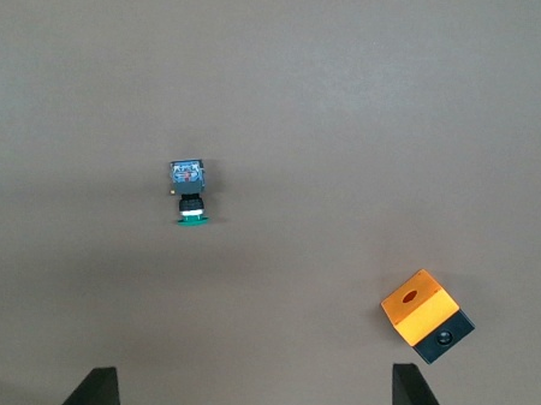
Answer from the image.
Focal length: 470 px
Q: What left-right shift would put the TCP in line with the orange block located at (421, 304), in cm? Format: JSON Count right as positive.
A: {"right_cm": 16.9}
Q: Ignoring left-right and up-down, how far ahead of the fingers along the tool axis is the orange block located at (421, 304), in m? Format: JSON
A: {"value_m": 0.359}
